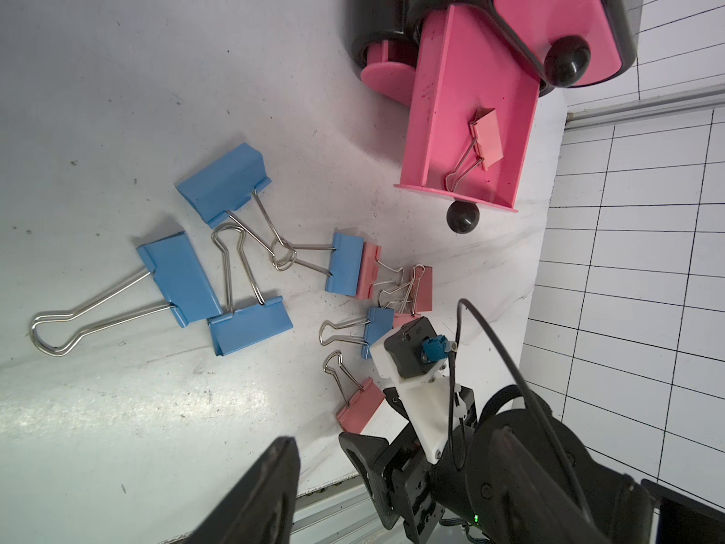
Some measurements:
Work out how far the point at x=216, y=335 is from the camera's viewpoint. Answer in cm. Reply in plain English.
The depth of the point at x=216, y=335 is 21.0cm.
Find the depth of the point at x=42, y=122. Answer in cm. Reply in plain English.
The depth of the point at x=42, y=122 is 15.5cm.
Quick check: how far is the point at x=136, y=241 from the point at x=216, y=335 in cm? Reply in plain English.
The point at x=136, y=241 and the point at x=216, y=335 sit about 7.0cm from each other.
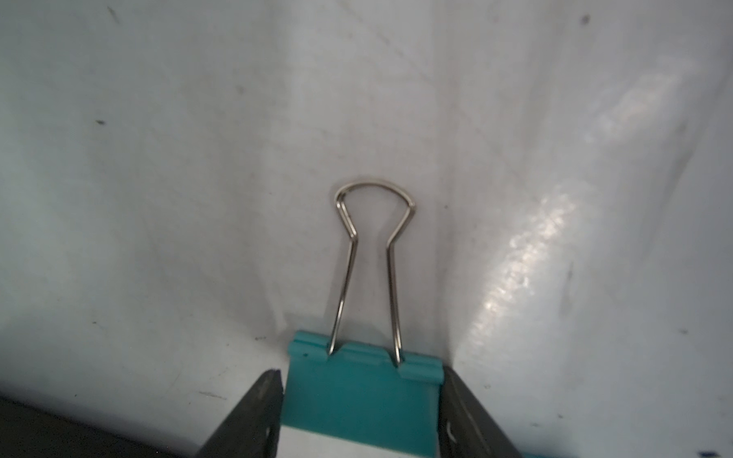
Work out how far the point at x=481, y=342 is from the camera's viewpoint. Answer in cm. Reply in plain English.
The depth of the point at x=481, y=342 is 8.2cm.
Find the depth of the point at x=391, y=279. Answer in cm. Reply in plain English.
The depth of the point at x=391, y=279 is 7.7cm.
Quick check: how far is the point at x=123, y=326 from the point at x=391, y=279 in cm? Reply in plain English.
The point at x=123, y=326 and the point at x=391, y=279 sit about 11.6cm from each other.
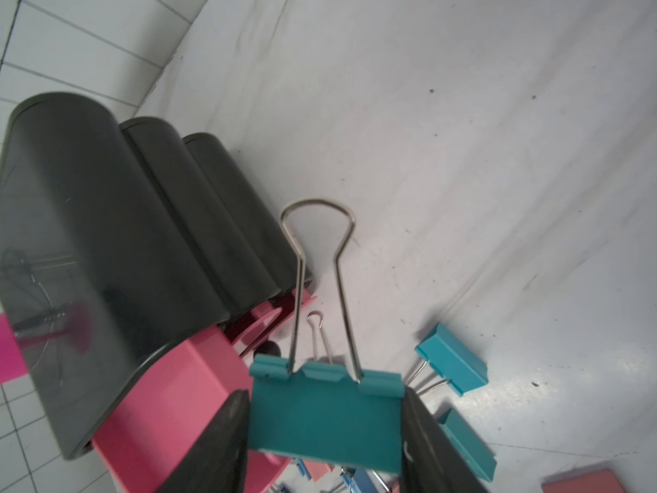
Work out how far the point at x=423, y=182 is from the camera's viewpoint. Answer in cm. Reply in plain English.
The depth of the point at x=423, y=182 is 24.2cm.
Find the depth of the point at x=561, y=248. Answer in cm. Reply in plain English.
The depth of the point at x=561, y=248 is 20.4cm.
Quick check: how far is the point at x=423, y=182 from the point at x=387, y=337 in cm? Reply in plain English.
The point at x=423, y=182 and the point at x=387, y=337 sit about 13.9cm from each other.
